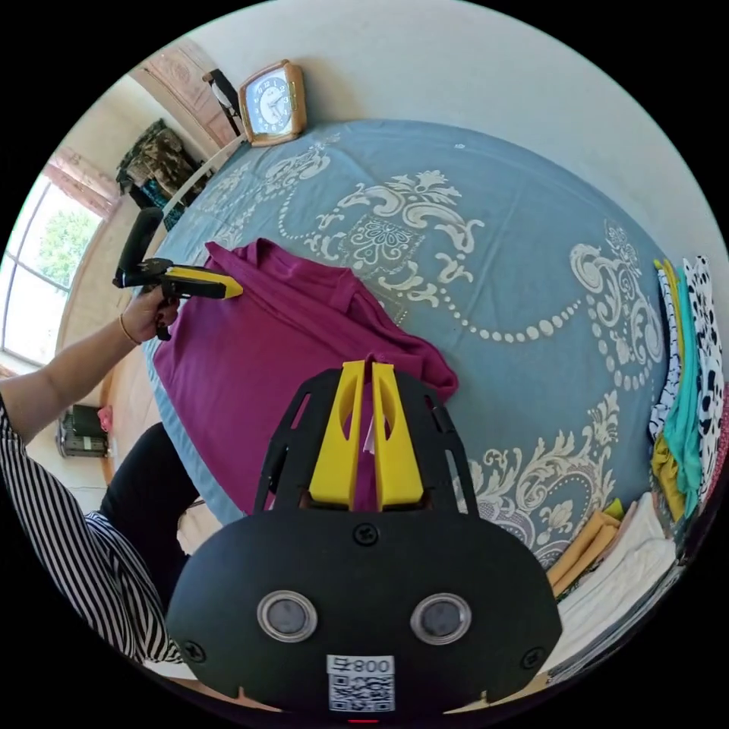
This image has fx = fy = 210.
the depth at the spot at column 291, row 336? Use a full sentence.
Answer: The range from the camera to the spot at column 291, row 336 is 27 cm.
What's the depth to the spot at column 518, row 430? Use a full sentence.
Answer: The spot at column 518, row 430 appears at a camera distance of 19 cm.
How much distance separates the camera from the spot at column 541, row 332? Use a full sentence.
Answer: From the lens, the spot at column 541, row 332 is about 20 cm away.
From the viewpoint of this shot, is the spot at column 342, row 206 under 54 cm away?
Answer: yep
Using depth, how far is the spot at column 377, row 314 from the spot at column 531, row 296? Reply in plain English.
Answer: Straight-line distance, the spot at column 377, row 314 to the spot at column 531, row 296: 20 cm.
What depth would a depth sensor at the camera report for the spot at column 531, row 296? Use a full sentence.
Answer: The spot at column 531, row 296 has a depth from the camera of 21 cm.
